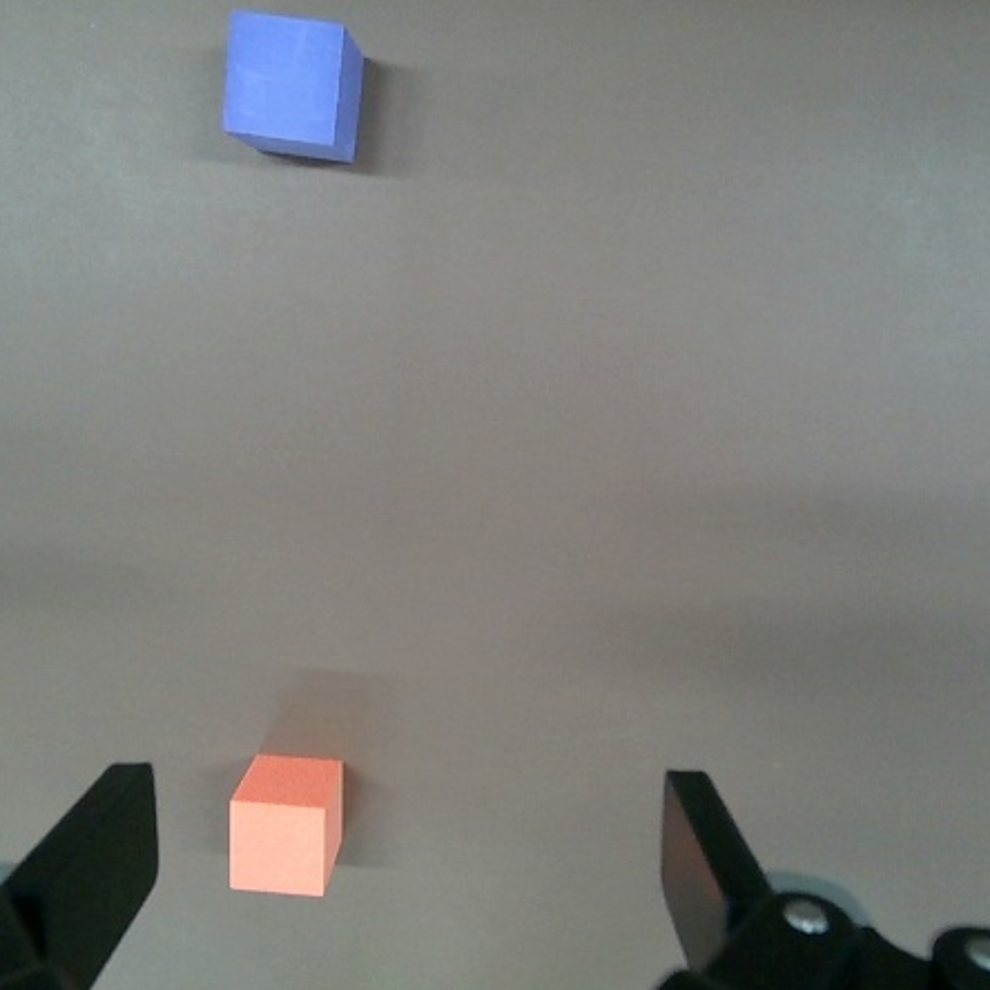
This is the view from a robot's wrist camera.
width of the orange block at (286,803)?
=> about 2.9 inches
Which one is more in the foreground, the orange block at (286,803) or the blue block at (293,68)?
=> the blue block
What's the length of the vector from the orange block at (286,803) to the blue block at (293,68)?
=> about 16.8 inches
